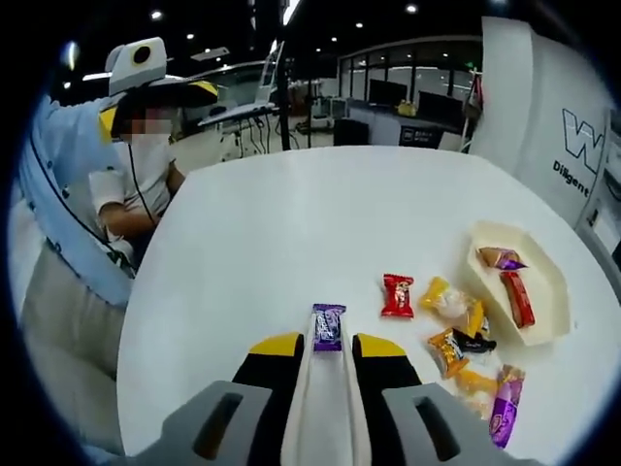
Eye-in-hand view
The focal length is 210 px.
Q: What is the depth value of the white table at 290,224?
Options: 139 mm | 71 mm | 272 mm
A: 272 mm
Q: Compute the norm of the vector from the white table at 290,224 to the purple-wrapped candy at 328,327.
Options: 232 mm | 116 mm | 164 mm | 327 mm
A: 164 mm
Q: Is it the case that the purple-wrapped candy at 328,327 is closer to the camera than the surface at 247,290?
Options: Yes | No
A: Yes
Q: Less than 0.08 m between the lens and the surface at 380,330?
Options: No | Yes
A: No
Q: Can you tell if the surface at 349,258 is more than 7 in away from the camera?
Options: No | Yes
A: Yes
